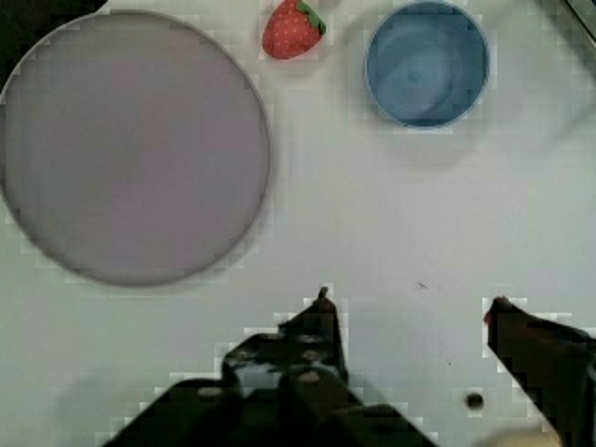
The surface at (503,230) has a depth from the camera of 54.6 centimeters.
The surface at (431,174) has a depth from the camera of 54.7 centimeters.
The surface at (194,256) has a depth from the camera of 53.9 centimeters.
